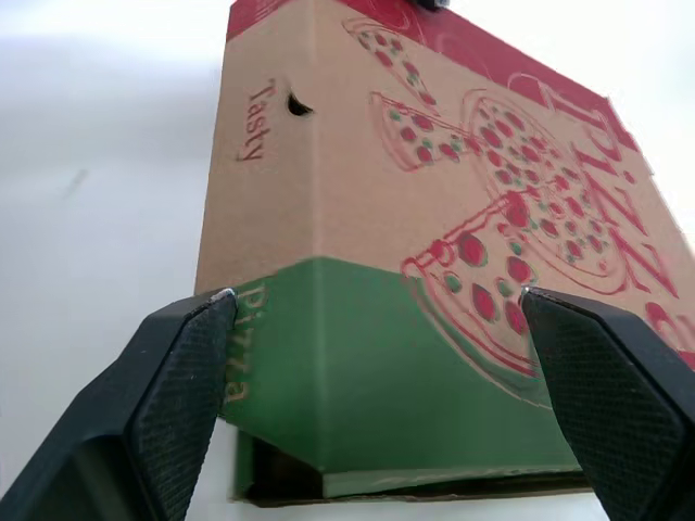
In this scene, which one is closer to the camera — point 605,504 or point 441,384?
point 605,504

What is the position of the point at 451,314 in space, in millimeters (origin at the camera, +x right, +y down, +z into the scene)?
(26, 14, 109)

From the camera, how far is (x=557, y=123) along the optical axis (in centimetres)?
21.3

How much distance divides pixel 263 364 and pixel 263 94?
86 mm

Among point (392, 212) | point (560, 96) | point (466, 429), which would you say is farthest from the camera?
point (560, 96)

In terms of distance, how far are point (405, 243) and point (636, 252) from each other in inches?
5.25

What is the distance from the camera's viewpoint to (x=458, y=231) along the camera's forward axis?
0.421 ft

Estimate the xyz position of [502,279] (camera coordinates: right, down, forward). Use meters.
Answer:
(0.046, 0.006, 0.129)

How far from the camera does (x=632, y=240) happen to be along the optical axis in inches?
7.43

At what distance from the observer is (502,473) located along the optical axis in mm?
92

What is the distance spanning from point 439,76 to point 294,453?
0.153m

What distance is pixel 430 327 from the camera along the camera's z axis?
102mm

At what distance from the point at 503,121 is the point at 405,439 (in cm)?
14.9

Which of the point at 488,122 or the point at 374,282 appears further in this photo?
the point at 488,122

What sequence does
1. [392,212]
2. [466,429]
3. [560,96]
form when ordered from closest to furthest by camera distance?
1. [466,429]
2. [392,212]
3. [560,96]

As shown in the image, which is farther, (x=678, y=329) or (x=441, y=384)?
(x=678, y=329)

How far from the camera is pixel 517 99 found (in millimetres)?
203

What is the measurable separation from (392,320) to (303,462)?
0.115 feet

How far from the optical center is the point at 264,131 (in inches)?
4.95

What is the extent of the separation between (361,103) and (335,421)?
93 millimetres

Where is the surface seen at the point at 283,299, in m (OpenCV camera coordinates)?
(-0.015, 0.009, 0.096)

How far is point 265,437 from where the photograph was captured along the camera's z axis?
8.3 cm

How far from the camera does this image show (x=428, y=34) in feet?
0.614
